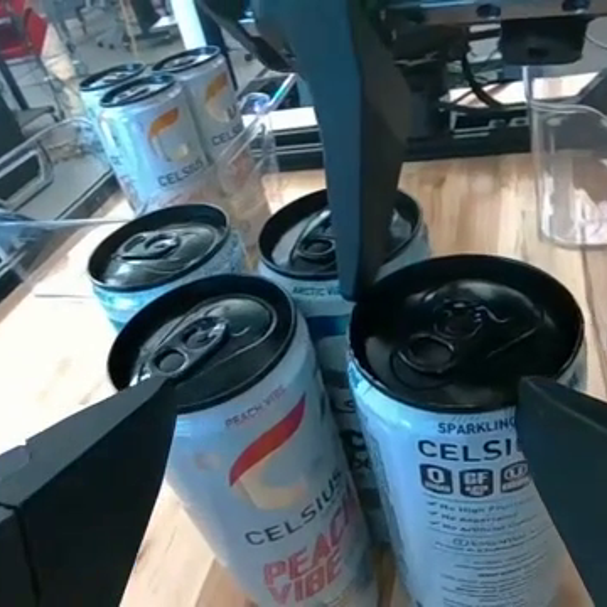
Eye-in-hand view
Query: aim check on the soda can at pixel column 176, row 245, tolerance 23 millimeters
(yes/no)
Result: no
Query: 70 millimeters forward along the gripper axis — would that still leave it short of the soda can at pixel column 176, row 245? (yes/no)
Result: yes
